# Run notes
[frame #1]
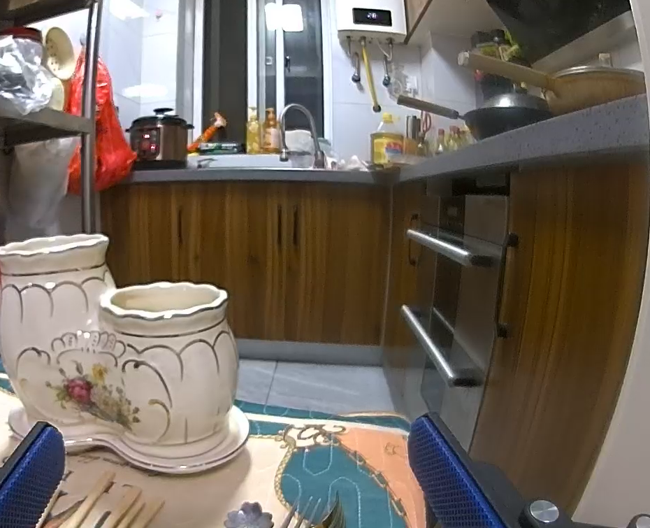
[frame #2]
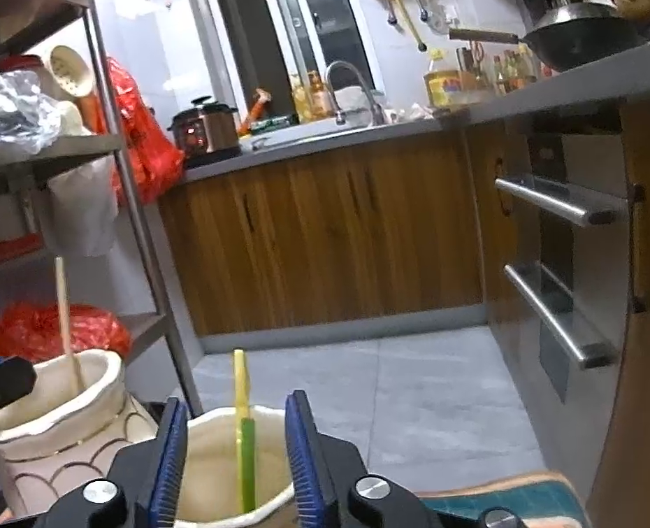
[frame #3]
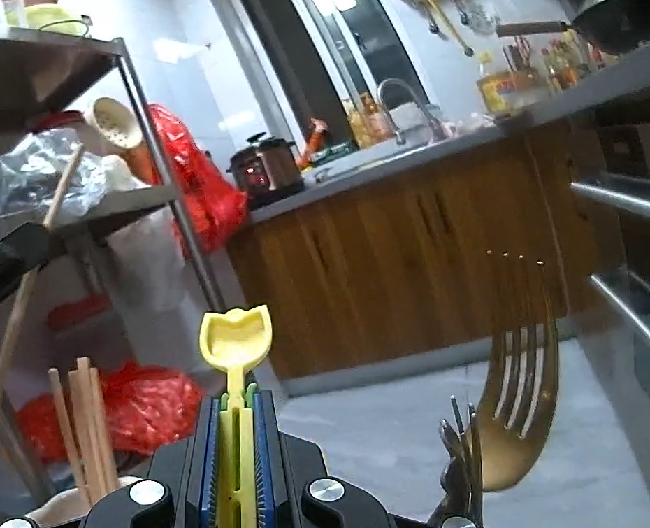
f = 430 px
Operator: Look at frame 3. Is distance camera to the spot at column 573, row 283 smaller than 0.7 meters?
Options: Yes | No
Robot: No
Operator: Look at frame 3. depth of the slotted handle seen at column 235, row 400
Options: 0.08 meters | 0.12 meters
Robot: 0.12 meters
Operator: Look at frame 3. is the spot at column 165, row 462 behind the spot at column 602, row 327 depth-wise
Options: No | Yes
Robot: No
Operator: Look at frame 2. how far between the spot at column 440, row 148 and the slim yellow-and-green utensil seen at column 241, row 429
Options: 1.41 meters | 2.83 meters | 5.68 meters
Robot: 1.41 meters
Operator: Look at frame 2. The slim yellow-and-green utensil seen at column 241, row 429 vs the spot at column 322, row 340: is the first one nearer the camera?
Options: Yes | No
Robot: Yes
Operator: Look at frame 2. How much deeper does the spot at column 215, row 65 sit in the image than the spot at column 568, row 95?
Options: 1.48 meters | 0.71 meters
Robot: 1.48 meters
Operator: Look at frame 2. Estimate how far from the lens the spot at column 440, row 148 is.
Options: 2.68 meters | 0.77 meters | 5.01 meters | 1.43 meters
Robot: 1.43 meters
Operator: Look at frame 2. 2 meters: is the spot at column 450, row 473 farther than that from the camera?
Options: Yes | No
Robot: No
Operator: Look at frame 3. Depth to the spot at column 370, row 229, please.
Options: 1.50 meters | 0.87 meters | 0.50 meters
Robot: 1.50 meters
